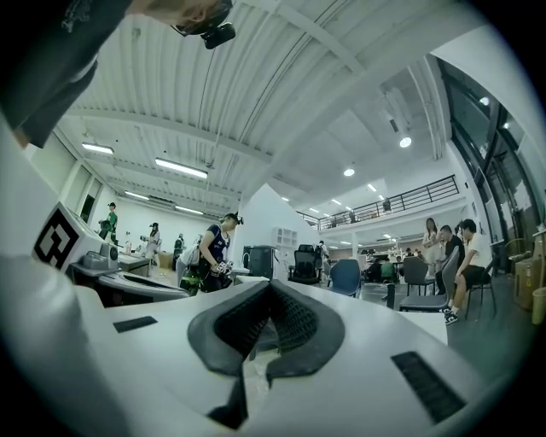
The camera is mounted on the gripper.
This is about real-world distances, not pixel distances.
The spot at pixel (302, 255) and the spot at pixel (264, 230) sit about 1.54 meters from each other.
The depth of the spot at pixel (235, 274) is 2.15 meters.
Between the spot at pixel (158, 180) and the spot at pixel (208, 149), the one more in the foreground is the spot at pixel (208, 149).
